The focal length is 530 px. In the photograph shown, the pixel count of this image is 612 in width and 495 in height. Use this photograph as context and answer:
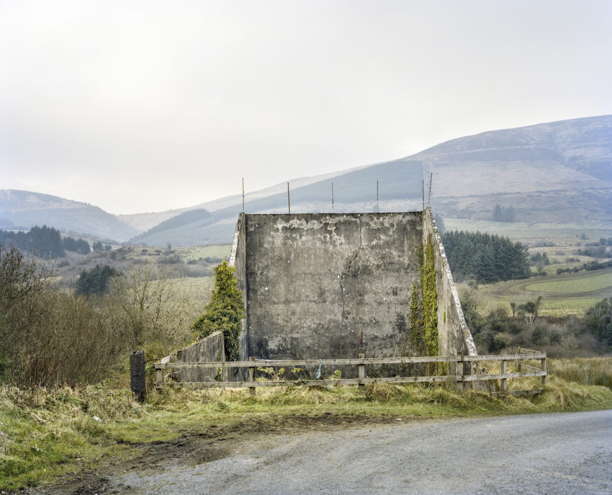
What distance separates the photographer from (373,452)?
8.59 metres

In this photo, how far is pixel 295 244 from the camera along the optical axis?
65.9 feet

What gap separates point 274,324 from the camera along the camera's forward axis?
19547 millimetres

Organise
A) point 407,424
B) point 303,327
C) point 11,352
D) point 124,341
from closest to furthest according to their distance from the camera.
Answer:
point 407,424
point 11,352
point 303,327
point 124,341

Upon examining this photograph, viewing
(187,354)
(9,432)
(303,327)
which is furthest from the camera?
(303,327)

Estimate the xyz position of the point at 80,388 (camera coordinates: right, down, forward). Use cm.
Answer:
(-473, 296, 1105)

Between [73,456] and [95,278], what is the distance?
220ft

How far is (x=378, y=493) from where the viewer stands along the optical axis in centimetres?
683

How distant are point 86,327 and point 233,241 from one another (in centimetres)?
772

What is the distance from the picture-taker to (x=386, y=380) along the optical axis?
41.2 feet

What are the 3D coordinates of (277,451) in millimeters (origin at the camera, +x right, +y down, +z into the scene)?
(-467, 3360, 8680)

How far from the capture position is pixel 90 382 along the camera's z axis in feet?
50.8

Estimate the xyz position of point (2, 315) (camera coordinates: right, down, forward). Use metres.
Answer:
(-9.70, 2.16, 16.86)

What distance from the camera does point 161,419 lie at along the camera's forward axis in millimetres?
10539

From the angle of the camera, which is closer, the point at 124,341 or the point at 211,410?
the point at 211,410

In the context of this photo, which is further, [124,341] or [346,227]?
[124,341]

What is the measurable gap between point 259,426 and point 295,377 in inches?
337

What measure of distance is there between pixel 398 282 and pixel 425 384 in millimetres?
6072

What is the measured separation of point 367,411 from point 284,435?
2588mm

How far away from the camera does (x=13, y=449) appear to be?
7.80 m

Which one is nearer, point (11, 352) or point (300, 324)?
point (11, 352)

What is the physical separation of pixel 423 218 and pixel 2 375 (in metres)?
14.5

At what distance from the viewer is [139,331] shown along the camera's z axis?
35.8 m
